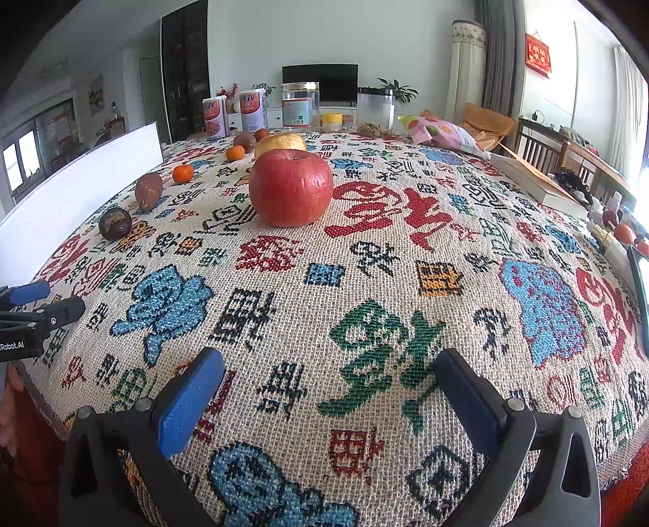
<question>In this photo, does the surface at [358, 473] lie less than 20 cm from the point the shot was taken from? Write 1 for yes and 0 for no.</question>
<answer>1</answer>
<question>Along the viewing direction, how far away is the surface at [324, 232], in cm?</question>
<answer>Close to 18.8 cm.</answer>
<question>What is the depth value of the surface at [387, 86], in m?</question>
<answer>It's about 2.086 m away.</answer>
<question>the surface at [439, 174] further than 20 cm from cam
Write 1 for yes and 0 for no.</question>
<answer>1</answer>
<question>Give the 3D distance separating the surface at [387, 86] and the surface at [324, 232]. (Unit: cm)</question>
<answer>Around 288.1 cm, point to point.</answer>
